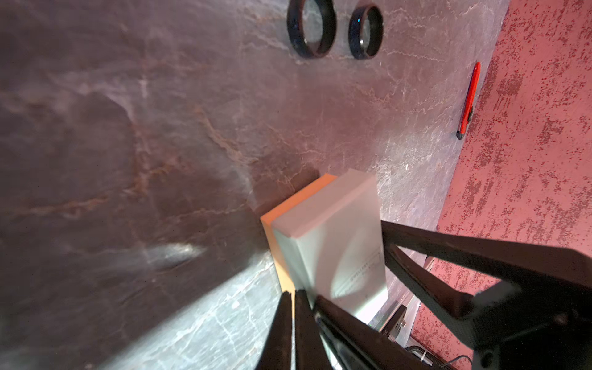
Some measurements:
In this photo, of the red pen at 469,100 and the surface at 218,343, the more distant one is the red pen at 469,100.
The distance from the camera to the surface at 408,353 comes out to 6.5 cm.
Measured point to point, the red pen at 469,100 and the surface at 404,52 are 24.3 cm apart.
The surface at 404,52 is at a depth of 15.2 cm.
The depth of the surface at 204,128 is 7.2 cm.
The surface at 92,355 appears at a camera distance of 6.8 cm.
